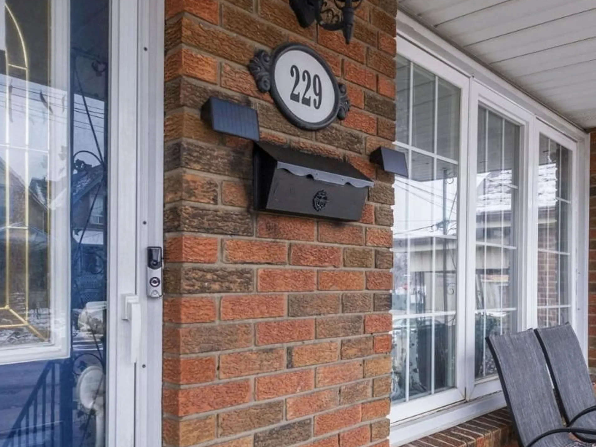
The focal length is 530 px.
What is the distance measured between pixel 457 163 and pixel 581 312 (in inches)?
79.2

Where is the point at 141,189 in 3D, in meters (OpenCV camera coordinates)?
(-0.41, -0.08, 1.45)

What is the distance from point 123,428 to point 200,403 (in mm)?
207

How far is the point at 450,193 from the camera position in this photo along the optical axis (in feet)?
8.75

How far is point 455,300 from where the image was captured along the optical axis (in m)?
2.65

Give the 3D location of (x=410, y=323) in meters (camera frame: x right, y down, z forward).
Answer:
(0.52, 0.47, 2.40)

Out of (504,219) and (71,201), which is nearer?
(71,201)

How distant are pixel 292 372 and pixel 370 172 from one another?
76 centimetres

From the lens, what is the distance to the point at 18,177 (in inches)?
51.0

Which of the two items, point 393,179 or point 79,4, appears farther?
point 393,179

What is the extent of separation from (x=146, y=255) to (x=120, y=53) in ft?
1.72

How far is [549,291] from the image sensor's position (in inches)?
141

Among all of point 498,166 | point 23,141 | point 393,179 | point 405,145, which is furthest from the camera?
point 498,166

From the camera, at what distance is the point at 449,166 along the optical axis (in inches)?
106

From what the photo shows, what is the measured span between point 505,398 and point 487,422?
20cm

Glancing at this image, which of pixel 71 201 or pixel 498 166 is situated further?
pixel 498 166

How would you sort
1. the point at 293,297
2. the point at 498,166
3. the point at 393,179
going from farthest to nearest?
the point at 498,166
the point at 393,179
the point at 293,297

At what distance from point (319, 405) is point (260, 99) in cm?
95

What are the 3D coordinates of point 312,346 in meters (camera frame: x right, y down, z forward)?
(0.05, 0.39, 1.64)

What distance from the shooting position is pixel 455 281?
8.70ft

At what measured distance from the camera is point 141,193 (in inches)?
56.9

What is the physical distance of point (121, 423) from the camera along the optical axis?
1.35 metres

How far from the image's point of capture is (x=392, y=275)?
6.57 feet
